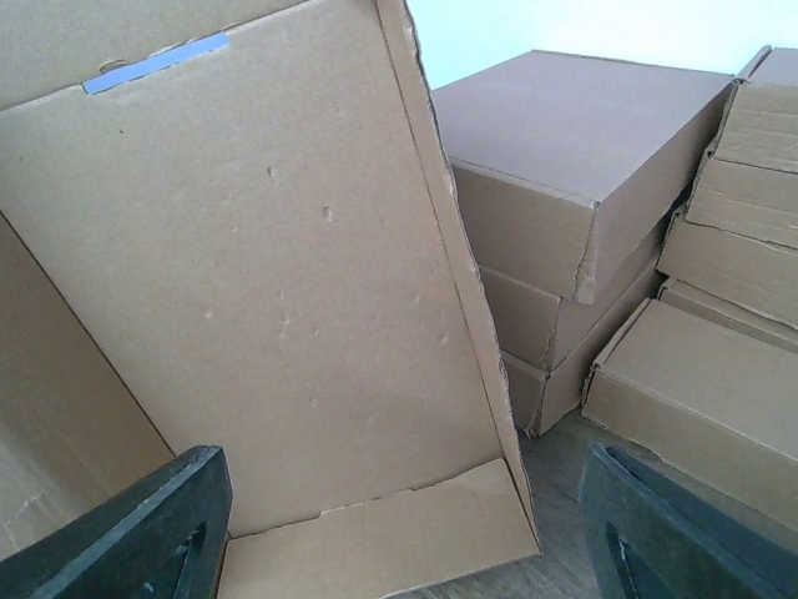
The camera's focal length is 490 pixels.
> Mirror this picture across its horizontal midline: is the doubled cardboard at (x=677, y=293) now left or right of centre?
right
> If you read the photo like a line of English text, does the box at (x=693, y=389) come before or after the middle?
after
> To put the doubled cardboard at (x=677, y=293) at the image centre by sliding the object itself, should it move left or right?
left
